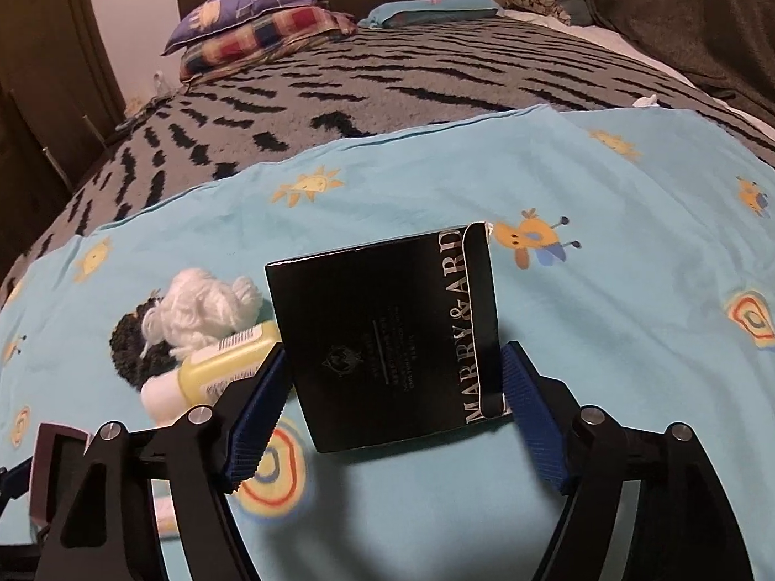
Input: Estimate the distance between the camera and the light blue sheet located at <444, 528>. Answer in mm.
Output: approx. 92mm
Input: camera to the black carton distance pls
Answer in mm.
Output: approx. 106mm
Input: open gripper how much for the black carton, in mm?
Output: approx. 70mm
